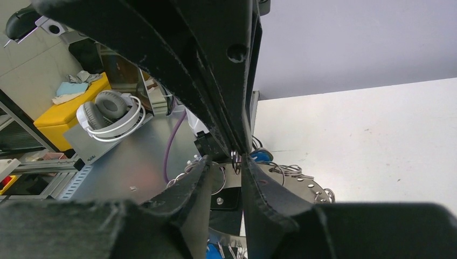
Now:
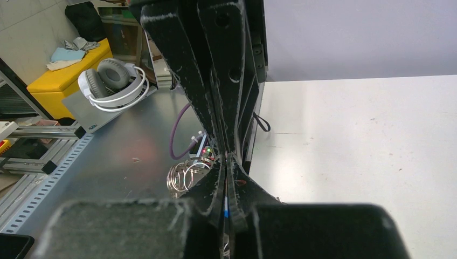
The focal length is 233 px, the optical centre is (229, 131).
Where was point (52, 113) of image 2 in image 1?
[58, 146]
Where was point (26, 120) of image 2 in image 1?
[33, 154]
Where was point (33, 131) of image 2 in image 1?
[34, 166]
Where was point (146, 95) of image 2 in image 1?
[143, 122]
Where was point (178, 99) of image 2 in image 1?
[174, 124]
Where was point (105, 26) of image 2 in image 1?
[102, 60]
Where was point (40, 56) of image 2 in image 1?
[45, 92]
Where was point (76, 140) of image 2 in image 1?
[76, 172]
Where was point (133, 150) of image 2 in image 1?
[131, 178]
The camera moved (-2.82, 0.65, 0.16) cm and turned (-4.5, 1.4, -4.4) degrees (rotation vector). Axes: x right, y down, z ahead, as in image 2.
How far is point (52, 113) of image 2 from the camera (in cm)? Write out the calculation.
Match in image 1: (58, 146)
Lens distortion: small
Corrected for the turn = (58, 146) rotated by (4.5, -1.4, 4.4) degrees = (49, 114)
Parallax in x = 49 - 52 = -3 px, too small to triangulate
Estimated depth ~ 219.6 cm
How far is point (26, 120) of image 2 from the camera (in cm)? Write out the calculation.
Match in image 1: (33, 154)
Lens distortion: small
Corrected for the turn = (33, 154) rotated by (4.5, -1.4, 4.4) degrees = (23, 120)
Parallax in x = 23 - 26 = -3 px, too small to triangulate
Estimated depth ~ 234.1 cm
